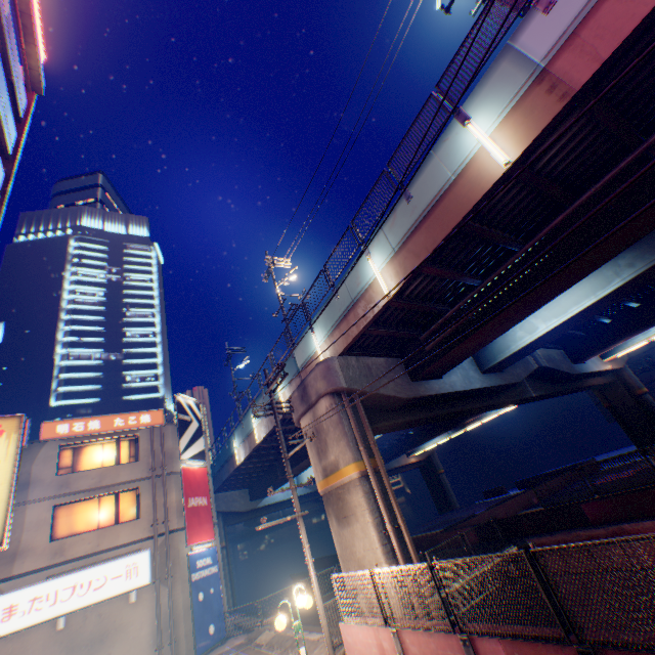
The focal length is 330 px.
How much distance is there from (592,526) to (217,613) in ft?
62.2

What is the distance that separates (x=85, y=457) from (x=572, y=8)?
25.9m

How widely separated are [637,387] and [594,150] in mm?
29938

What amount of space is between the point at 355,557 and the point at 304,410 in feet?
18.9

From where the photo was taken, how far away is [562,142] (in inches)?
319

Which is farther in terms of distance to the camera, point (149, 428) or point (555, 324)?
point (149, 428)

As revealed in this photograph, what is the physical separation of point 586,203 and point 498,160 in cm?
359

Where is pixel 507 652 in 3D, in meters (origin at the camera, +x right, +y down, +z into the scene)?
(3.10, 5.61, 5.65)

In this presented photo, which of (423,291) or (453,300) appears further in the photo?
(453,300)

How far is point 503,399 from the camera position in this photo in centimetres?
1995

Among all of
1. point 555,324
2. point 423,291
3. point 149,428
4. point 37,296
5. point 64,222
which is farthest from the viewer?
point 64,222

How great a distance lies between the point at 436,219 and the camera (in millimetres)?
9742

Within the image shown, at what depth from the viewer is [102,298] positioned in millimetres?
53250

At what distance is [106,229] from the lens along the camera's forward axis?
61438 millimetres

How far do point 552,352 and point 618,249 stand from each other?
51.7 feet

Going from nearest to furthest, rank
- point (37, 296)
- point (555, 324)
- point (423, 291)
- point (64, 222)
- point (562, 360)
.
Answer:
1. point (423, 291)
2. point (555, 324)
3. point (562, 360)
4. point (37, 296)
5. point (64, 222)

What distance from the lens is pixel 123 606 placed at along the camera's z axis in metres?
15.3

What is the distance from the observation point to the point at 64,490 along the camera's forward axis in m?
16.7

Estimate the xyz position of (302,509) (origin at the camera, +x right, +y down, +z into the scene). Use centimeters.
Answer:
(-387, 2805, 5056)

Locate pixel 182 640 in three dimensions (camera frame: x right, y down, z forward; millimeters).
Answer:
(-6857, 14805, 15508)

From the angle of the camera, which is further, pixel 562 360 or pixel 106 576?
pixel 562 360

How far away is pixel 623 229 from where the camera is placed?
9.21 metres

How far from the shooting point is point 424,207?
33.1ft
